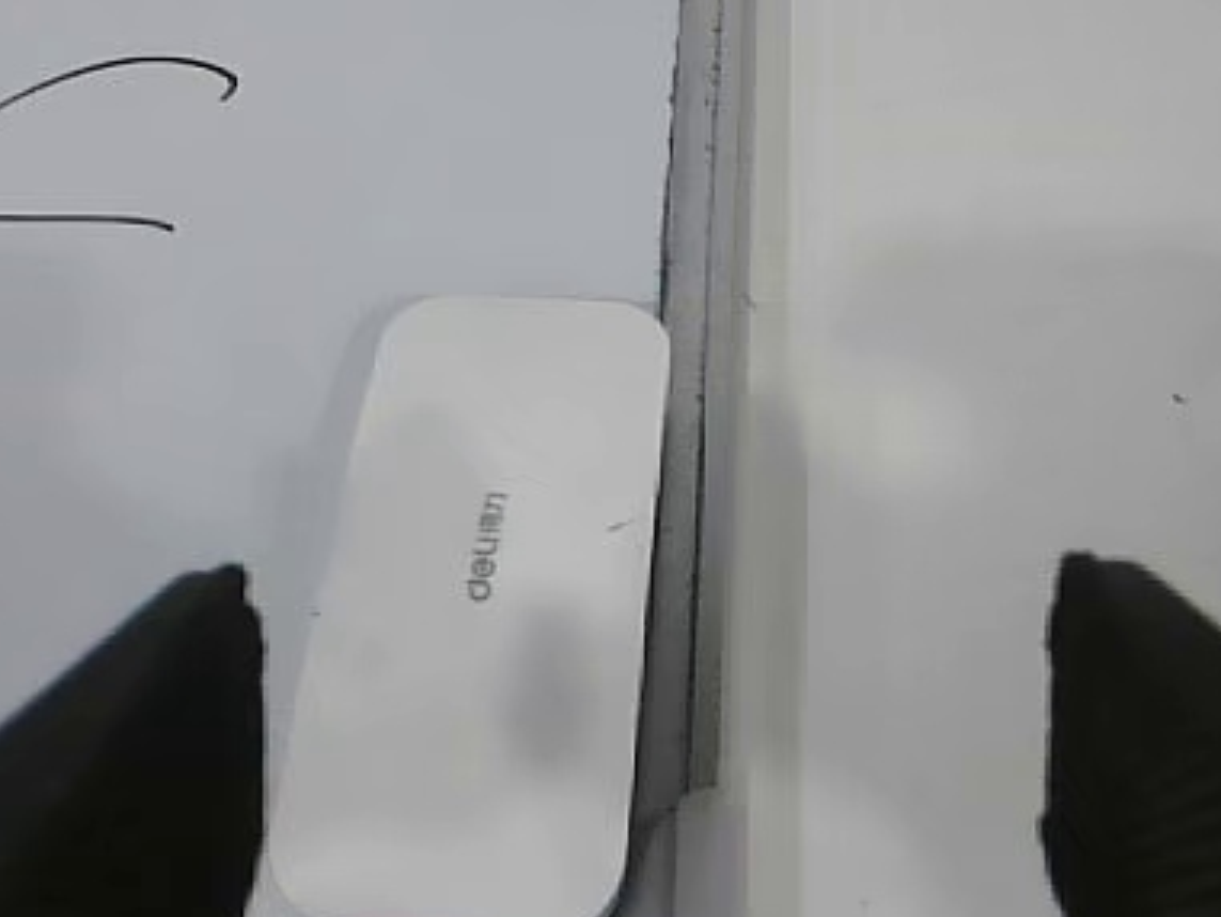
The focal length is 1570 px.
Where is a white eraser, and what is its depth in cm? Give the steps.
Pixel: (469, 617)
Edges: (314, 602), (646, 635)
Size in pixels = sqrt((646 - 314)^2 + (635 - 602)^2) = 334 px
Real size: about 6.1 cm
Depth = focal length * real size / size in pixels = 1570 * 6.1 / 334 = 28.7 cm
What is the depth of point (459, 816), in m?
0.266
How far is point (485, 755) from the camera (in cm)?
27.0
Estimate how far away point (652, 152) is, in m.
0.384
